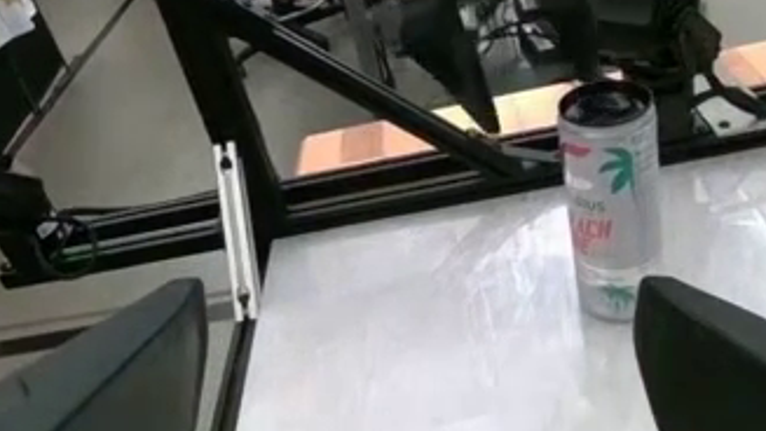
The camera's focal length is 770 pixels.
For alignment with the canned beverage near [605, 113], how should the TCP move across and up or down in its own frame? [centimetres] 14.0 centimetres to the right, 5.6 centimetres down
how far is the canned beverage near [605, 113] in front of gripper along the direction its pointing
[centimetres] 34.5 centimetres
